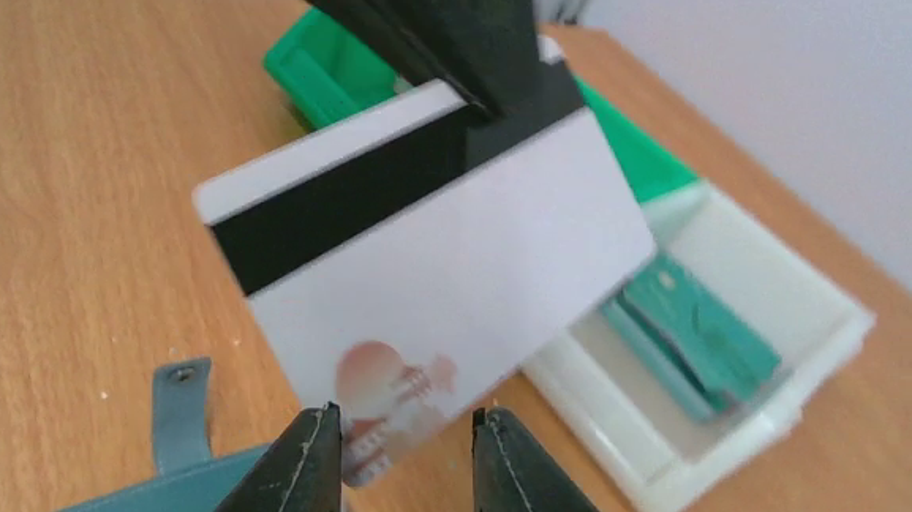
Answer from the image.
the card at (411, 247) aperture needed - 51 mm
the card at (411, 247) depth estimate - 104 mm
